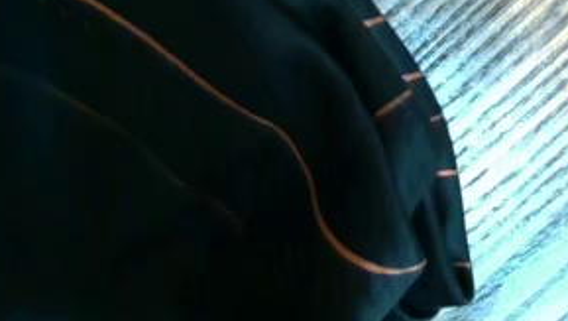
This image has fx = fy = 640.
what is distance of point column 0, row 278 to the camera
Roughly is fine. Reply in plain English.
Point column 0, row 278 has a depth from the camera of 9 cm.
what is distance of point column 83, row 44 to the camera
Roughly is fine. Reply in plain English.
Point column 83, row 44 has a depth from the camera of 8 cm.
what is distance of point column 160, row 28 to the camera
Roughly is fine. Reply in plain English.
Point column 160, row 28 has a depth from the camera of 8 cm.
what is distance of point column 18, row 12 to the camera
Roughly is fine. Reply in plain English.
Point column 18, row 12 has a depth from the camera of 7 cm.
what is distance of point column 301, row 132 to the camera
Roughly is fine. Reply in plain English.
Point column 301, row 132 has a depth from the camera of 9 cm.
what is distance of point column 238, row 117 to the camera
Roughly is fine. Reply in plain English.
Point column 238, row 117 has a depth from the camera of 8 cm.
